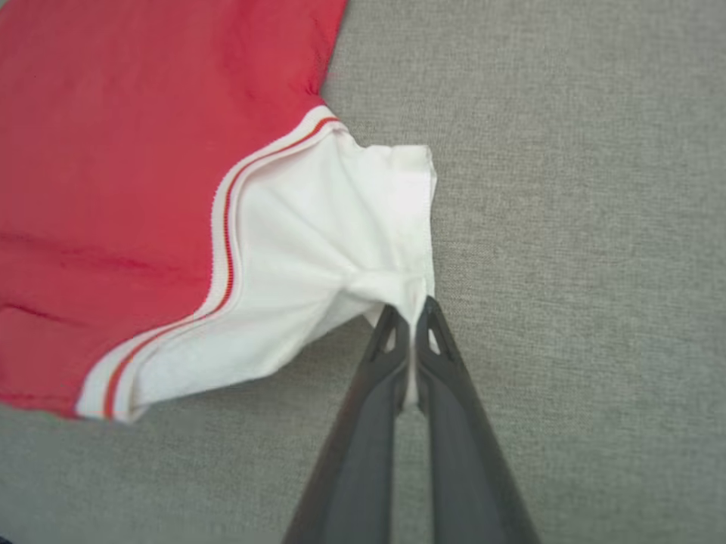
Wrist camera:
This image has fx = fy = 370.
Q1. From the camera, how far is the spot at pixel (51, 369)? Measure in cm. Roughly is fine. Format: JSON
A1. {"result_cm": 16}

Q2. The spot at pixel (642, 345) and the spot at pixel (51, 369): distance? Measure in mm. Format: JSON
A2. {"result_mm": 233}

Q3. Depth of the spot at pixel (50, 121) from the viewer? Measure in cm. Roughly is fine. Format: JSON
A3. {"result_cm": 21}

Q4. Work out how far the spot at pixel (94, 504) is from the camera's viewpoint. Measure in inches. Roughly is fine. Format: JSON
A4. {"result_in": 7}

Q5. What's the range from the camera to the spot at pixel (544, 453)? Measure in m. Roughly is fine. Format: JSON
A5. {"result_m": 0.13}

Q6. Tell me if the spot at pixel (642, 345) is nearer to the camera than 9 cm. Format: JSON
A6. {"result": false}

